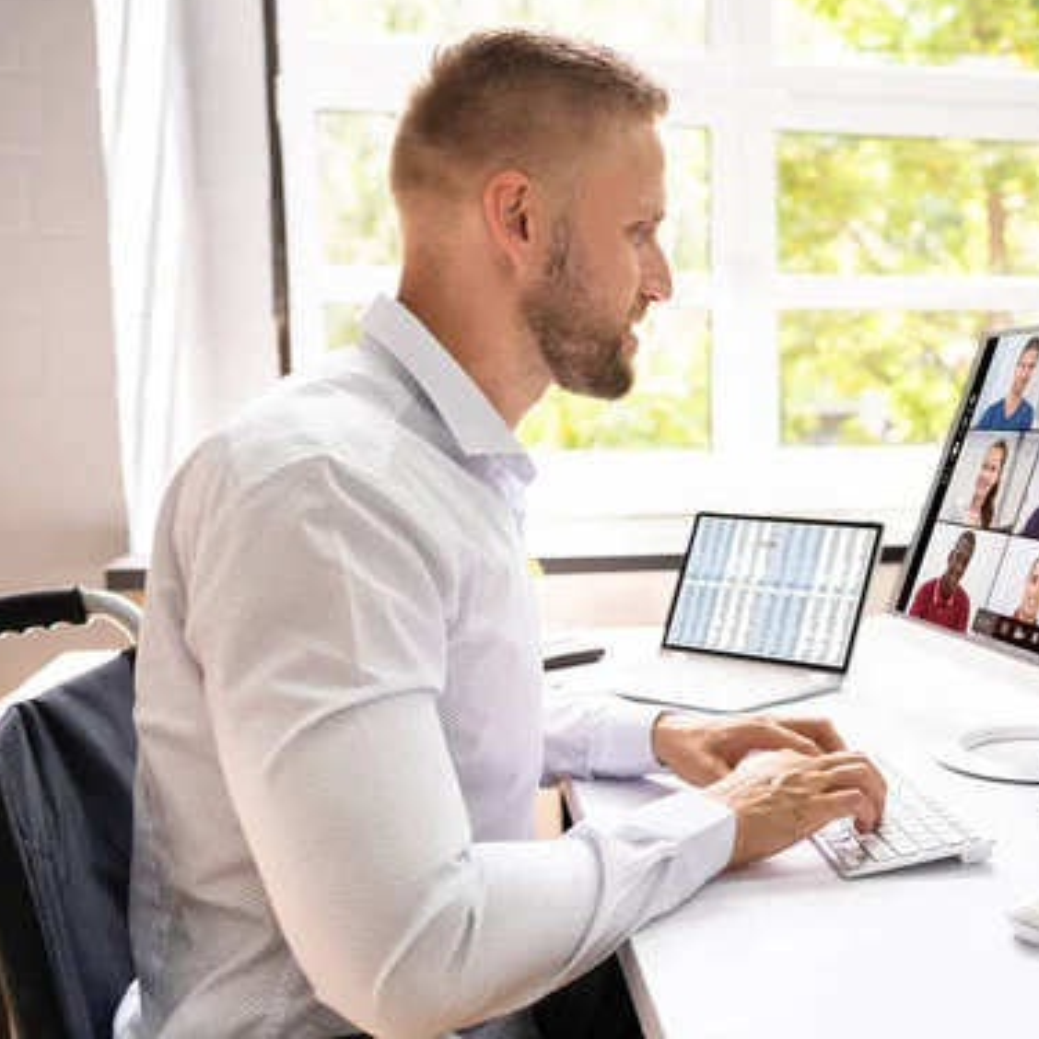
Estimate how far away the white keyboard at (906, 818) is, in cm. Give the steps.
Opposite edges: (872, 760), (992, 851)
Real size: about 11.1 cm
Size in pixels = sqrt((992 - 872)^2 + (851 - 760)^2) = 151 px
Focal length: about 1220 px
Depth = focal length * real size / size in pixels = 1220 * 11.1 / 151 = 89.7 cm
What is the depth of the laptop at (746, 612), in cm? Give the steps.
Opposite edges: (610, 675), (848, 673)
Real size: about 29.6 cm
Size in pixels = sqrt((848 - 610)^2 + (675 - 673)^2) = 238 px
Depth = focal length * real size / size in pixels = 1220 * 29.6 / 238 = 151.7 cm
